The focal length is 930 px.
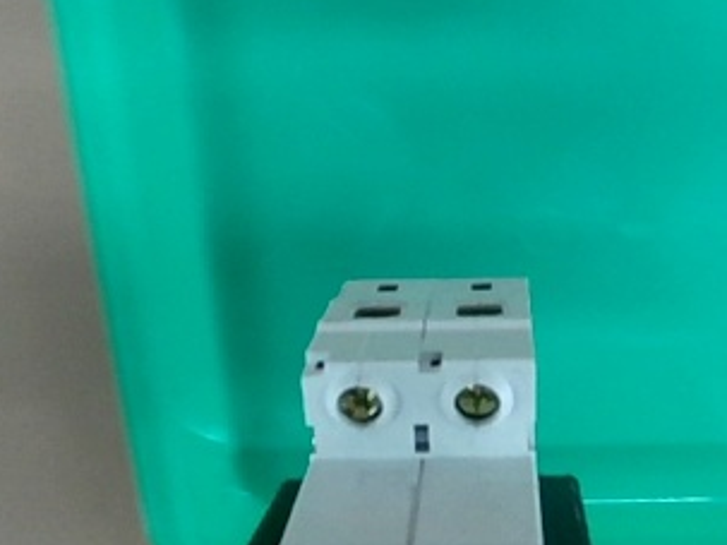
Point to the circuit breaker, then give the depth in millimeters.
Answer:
(416, 512), 141 millimeters

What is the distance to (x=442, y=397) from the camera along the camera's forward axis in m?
0.149

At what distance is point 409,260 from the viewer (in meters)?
0.313

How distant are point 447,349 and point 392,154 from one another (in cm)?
15.5

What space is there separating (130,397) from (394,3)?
0.500 ft

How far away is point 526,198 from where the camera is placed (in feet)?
0.979

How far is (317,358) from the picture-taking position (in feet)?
0.500

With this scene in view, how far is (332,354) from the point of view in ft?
0.499

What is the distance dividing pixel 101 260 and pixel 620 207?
16.3 cm

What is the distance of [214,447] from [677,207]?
0.591ft

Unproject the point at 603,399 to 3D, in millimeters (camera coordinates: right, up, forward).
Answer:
(85, -45, 325)

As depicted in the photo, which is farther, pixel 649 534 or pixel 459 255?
pixel 649 534

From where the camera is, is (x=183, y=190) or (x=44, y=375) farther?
(x=44, y=375)

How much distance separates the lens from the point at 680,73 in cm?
27.4

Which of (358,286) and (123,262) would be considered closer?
(358,286)

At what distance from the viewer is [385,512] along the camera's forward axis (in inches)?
5.56

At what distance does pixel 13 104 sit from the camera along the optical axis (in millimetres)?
310

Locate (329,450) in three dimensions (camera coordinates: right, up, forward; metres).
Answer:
(-0.005, -0.028, 0.153)
